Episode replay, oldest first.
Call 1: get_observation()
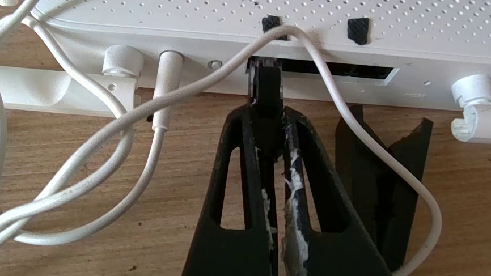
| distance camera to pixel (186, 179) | 154 mm |
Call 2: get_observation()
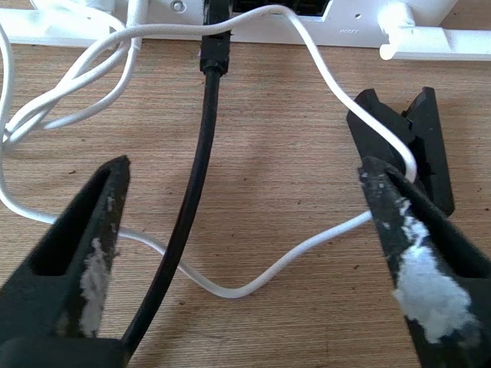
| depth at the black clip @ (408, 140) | 162 mm |
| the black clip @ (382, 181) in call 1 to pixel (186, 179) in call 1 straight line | 77 mm |
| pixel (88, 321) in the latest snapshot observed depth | 73 mm |
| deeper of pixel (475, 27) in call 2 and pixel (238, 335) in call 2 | Pixel (475, 27) in call 2 |
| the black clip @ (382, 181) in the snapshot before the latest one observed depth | 141 mm |
